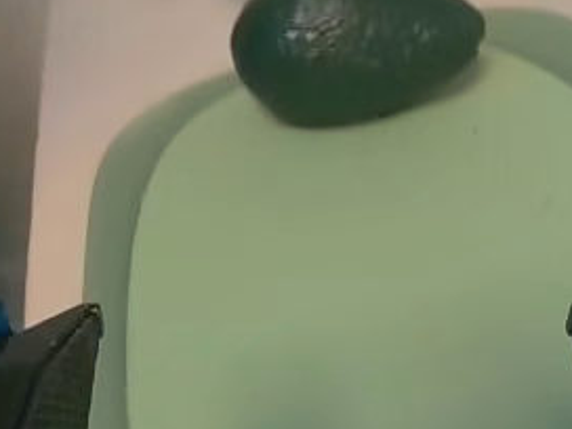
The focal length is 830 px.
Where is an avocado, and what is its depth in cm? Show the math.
Position in the image: (341, 43)
Edges: (238, 20), (446, 80)
Span in the image = sqrt((446 - 238)^2 + (80 - 20)^2) = 216 px
True span ≈ 8.3 cm
Depth = focal length * true span / span in the image = 830 * 8.3 / 216 = 31.9 cm
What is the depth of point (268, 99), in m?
0.33
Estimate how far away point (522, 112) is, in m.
0.31
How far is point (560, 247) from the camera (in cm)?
25.9
